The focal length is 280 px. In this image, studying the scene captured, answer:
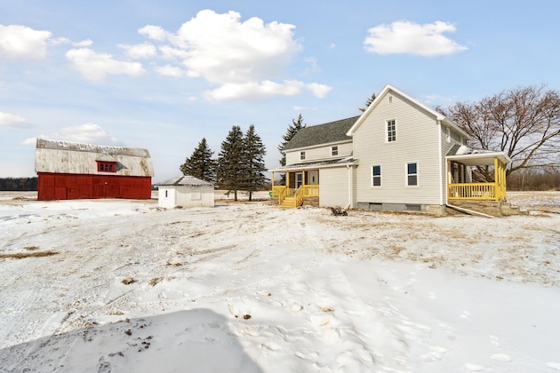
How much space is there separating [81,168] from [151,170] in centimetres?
779

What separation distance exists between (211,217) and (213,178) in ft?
134

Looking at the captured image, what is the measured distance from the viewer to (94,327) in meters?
3.77

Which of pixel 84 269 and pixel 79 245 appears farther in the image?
pixel 79 245

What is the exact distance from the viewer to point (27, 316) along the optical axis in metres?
4.10

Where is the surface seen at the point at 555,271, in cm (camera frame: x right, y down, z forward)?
(622, 192, 623)

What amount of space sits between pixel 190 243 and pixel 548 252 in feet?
34.9

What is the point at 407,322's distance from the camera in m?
4.13

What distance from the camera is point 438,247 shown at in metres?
8.42

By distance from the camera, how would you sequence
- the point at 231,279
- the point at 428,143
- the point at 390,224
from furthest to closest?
the point at 428,143 > the point at 390,224 > the point at 231,279

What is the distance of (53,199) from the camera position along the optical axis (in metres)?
31.8

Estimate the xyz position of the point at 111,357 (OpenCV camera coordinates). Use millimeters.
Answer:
(-1899, 1929, 3111)

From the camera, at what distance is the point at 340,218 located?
15.0 metres

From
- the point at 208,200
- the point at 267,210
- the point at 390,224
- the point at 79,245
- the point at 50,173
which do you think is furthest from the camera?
the point at 50,173

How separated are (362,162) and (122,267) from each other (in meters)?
17.3

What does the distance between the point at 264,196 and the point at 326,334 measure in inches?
1764

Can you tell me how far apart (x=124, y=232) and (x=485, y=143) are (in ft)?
108

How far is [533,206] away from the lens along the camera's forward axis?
75.7ft

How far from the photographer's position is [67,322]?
12.8ft

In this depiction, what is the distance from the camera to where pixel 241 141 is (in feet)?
124

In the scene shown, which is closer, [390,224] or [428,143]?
[390,224]

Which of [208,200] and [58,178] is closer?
[208,200]

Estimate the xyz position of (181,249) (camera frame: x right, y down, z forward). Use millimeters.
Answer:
(-3095, 1974, 8700)
